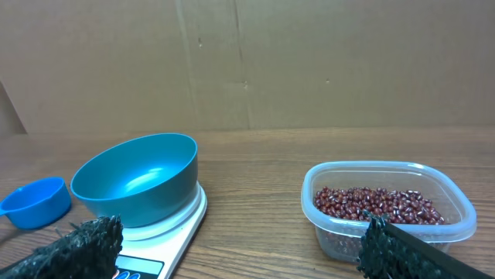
Give the distance from the end effector fingertips to the white scale @ 155,243. (in millimetres) Number only.
Answer:
262
Is the gripper going to be short of the bright blue bowl @ 134,183 even after moving 600 millimeters in the direction it points? True or false?
Answer:
false
If the gripper moves 500 millimeters in the direction it points, is it still short of the blue scoop @ 36,204, or not? True or false?
Answer:
false
